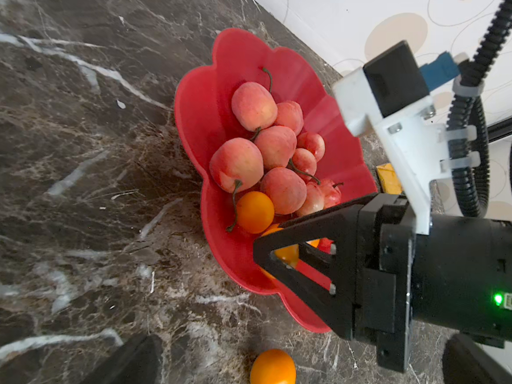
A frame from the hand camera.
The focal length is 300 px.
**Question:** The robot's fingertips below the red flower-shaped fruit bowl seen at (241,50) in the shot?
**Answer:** Yes.

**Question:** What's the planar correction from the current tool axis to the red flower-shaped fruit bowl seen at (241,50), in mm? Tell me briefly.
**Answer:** The gripper should go 51 mm left and 67 mm up.

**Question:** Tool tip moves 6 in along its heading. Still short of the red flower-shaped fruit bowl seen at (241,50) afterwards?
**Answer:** Yes

